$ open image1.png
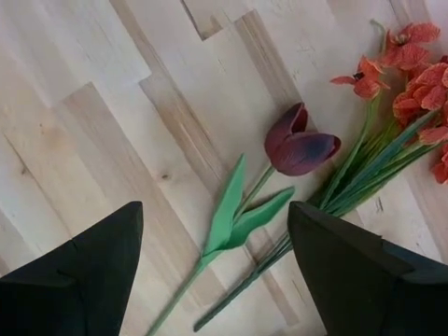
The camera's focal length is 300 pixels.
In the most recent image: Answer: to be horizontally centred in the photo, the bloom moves left.
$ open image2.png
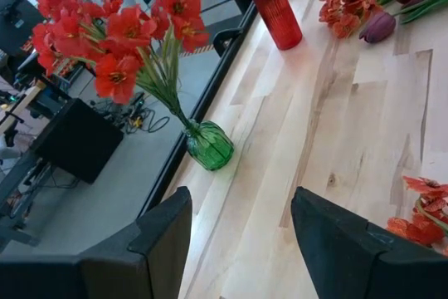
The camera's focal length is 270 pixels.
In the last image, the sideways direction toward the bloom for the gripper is right.
